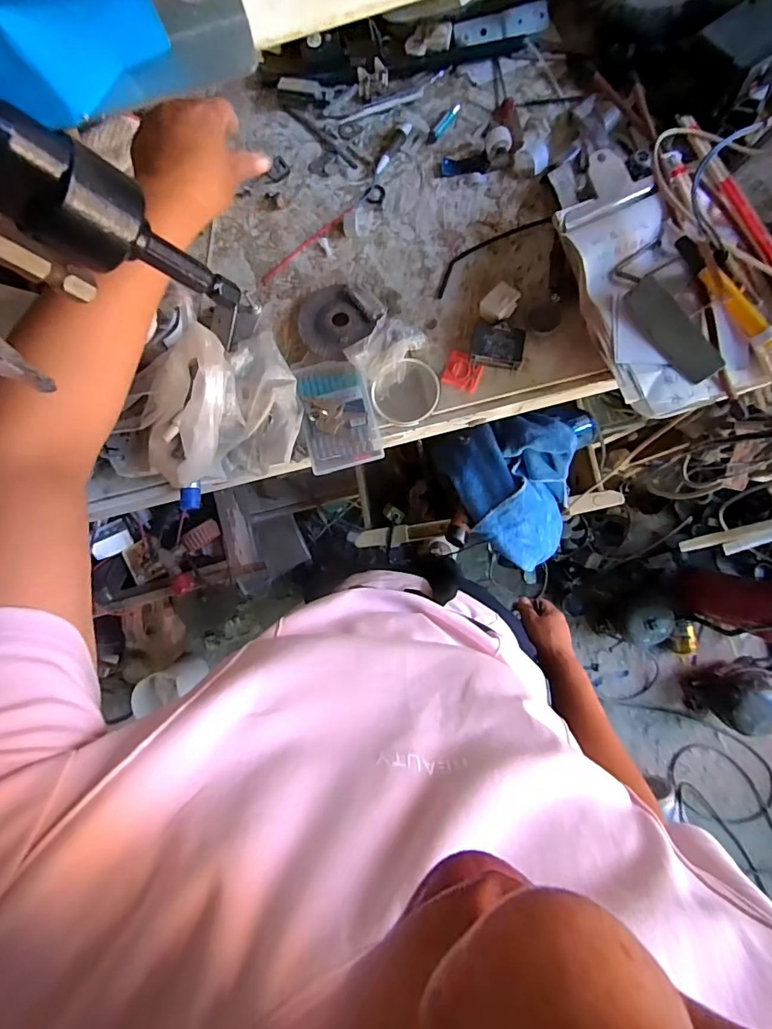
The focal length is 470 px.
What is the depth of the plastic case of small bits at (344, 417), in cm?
45.3
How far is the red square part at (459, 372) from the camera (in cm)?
45.2
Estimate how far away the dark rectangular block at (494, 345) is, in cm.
44.2
